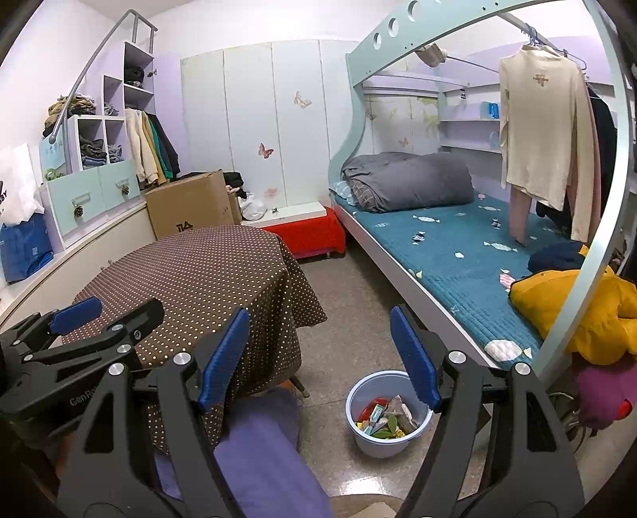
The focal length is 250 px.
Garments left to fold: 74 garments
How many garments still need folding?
74 garments
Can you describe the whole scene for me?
This is a bedroom with a pale green framed bed on the right, with clothes hanging above it and more piled on it. On the left are lilac shelves and drawers holding folded clothes, next to a table covered with a dotted brown cloth. A trash bin sits on the floor in the middle, and black gripper arms with blue pads reach in from the bottom.
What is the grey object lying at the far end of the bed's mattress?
It is a grey pillow.
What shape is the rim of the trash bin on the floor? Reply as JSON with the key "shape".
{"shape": "round"}
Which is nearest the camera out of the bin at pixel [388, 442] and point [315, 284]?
bin at pixel [388, 442]
